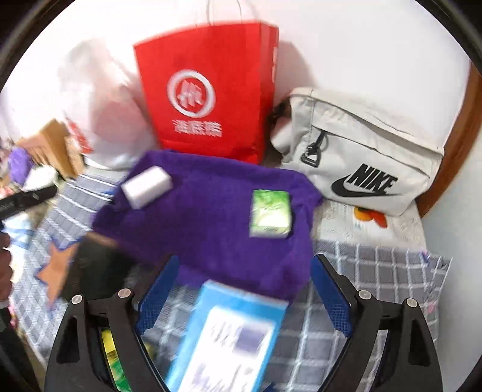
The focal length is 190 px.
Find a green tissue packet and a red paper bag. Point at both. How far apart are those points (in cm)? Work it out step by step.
Green tissue packet: pixel (270, 213), depth ≈ 26.4 cm
Red paper bag: pixel (208, 90), depth ≈ 24.3 cm
Offset across the image ≈ 20.9 cm
Depth offset = 26.4 − 24.3 = 2.1 cm
Total distance = √(offset across the image² + depth offset²) = √(20.9² + 2.1²) = 21.0 cm
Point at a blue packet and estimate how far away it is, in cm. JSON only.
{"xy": [229, 338], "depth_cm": 14.1}
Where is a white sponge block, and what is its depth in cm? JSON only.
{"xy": [147, 185], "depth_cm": 28.7}
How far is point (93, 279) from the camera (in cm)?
16.1
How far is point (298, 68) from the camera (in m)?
0.277
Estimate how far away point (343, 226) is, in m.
0.287
